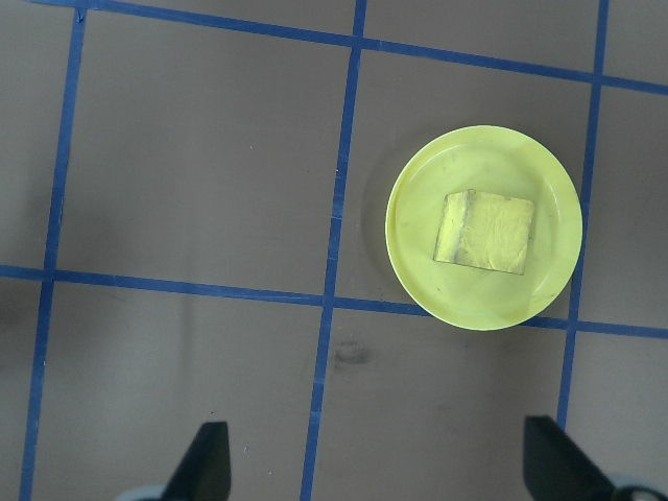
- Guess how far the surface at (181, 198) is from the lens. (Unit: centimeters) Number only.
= 42.5
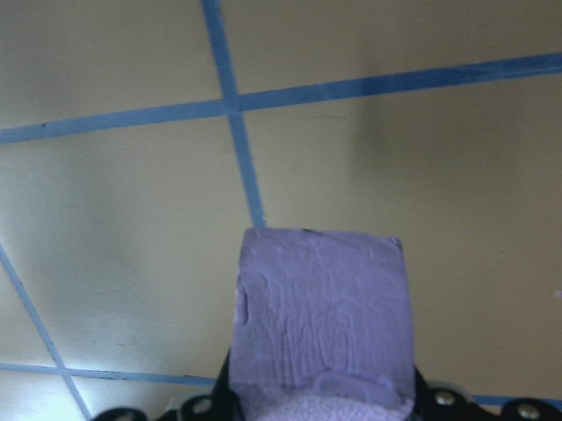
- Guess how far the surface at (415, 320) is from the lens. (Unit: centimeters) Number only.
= 28.4
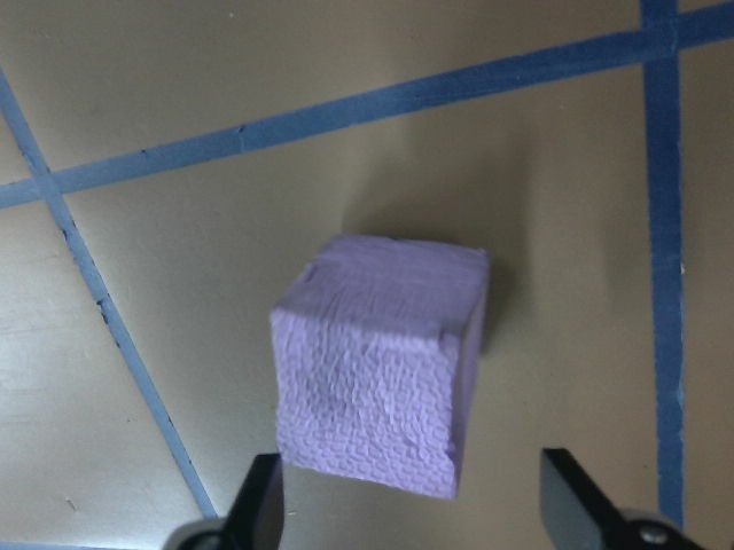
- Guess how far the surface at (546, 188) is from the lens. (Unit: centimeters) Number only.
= 18.1
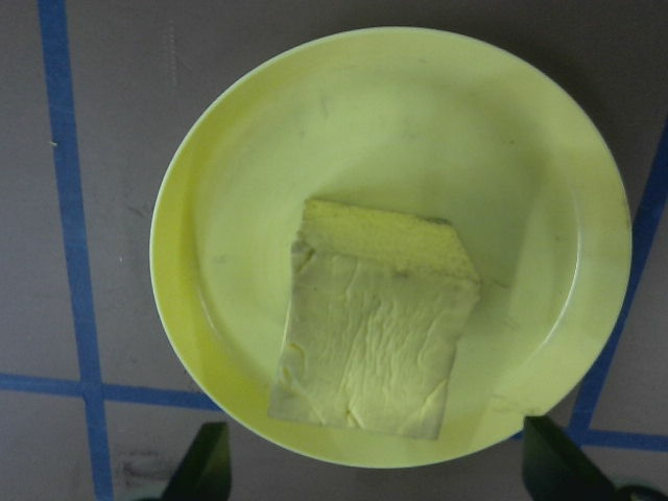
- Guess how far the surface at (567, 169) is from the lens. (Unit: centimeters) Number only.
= 18.1
